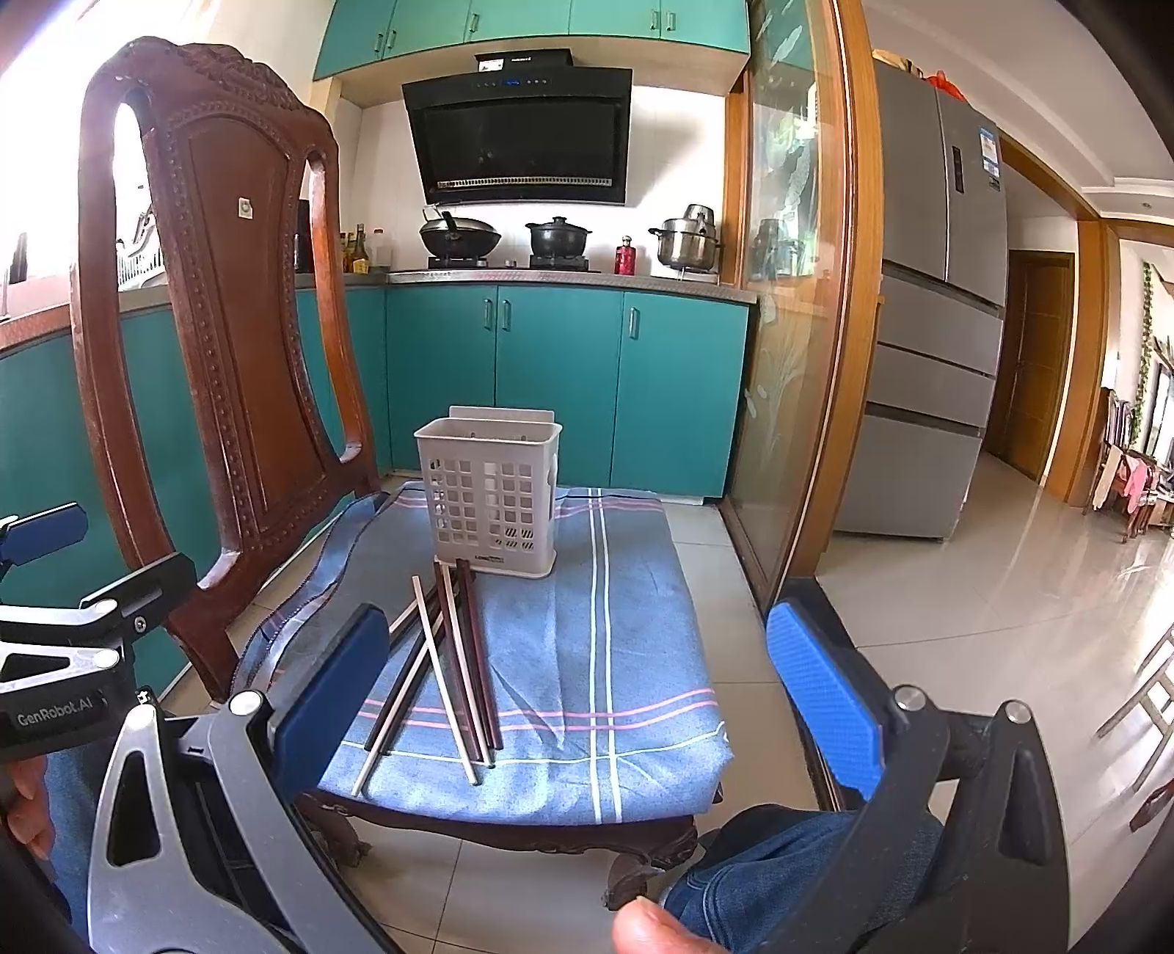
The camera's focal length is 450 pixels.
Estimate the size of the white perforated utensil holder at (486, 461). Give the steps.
Physical span ≈ 17.8 cm
Edge pixels: (480, 569), (489, 408)
Apparent span = √((489 − 480)² + (569 − 408)²) = 161 px
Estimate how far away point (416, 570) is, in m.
0.467
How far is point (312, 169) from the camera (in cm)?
40.7
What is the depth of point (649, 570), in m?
0.473
